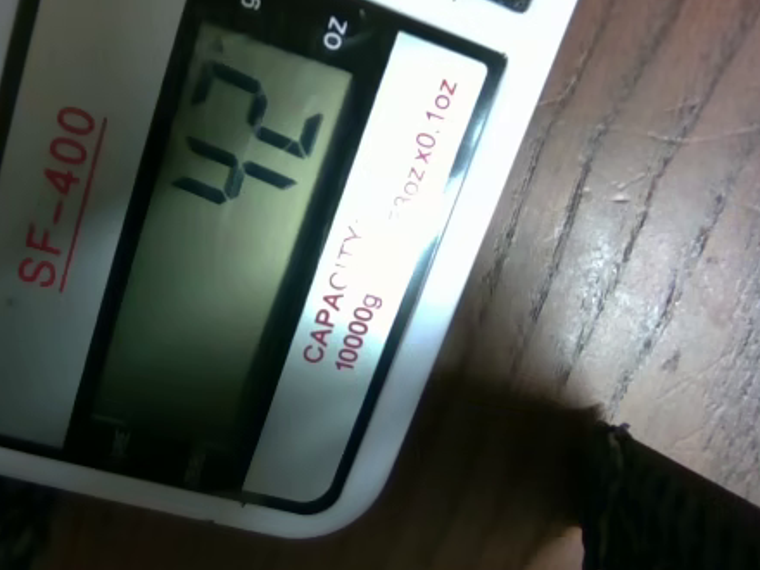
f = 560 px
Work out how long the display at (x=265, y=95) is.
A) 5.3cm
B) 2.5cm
A
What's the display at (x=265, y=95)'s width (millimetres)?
19mm.
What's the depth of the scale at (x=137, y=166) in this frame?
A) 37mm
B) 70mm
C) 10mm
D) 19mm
B
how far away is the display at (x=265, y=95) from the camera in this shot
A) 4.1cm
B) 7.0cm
B
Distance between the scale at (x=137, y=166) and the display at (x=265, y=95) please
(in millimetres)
18mm.
